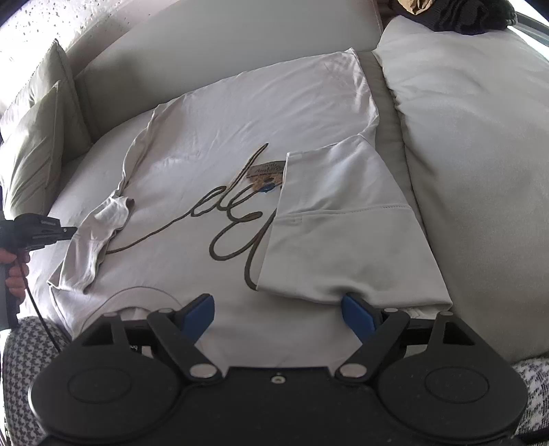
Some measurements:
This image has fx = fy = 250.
**what is distance of the spot at x=64, y=225 to the camera**
Around 14.9 inches.

**Tell me whether the pale grey T-shirt at x=240, y=113 is closer to the camera than the collar at x=144, y=292.**
No.

**In this photo, does the spot at x=114, y=227 lie less than 9 inches from the point the shot was taken from?**
No.

**Which is at less depth: the spot at x=187, y=108 or the spot at x=355, y=214?**
Should be the spot at x=355, y=214.

**Distance of the spot at x=153, y=79 from the lens?**
Around 20.5 inches.

**In this picture, how far from the camera is the spot at x=475, y=127?**
About 6.7 inches from the camera.

